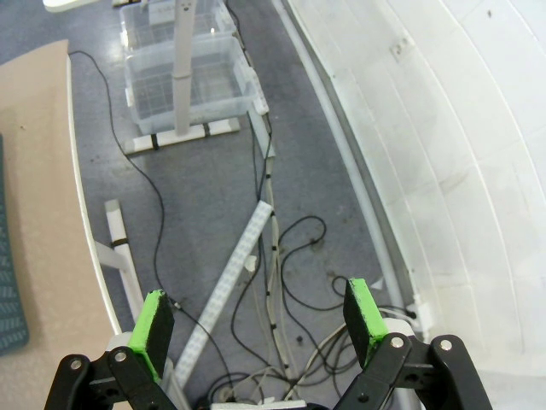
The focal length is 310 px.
Point [174, 118] or point [451, 346], farther from camera?

Point [174, 118].

Which has the larger distance to the camera, point [91, 316] or point [210, 251]?

Point [210, 251].

What distance separates point [272, 153] from the camera?

~134.2 centimetres.

